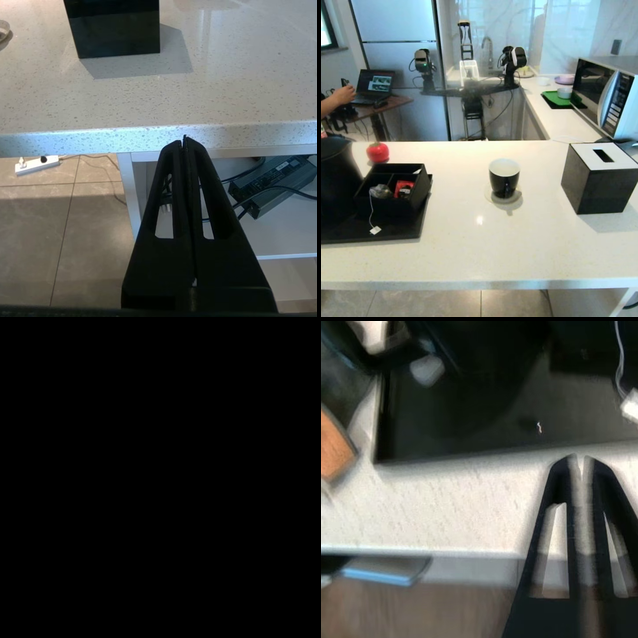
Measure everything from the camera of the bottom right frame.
Q1. Find the distance between the surface at column 360, row 435 and the camera. Round it.
A1. ~43 centimetres

Q2. Please tell me whether the surface at column 497, row 386 or the surface at column 370, row 334 is farther from the camera.
A2. the surface at column 370, row 334

Q3. distance from camera to the surface at column 583, row 336? Round it.
A3. ~33 centimetres

Q4. Is the surface at column 462, row 491 in front of the surface at column 371, row 623, as seen from the camera?
A4. yes

Q5. I need to know if the surface at column 358, row 322 is closer than 90 centimetres to the camera.
A5. yes

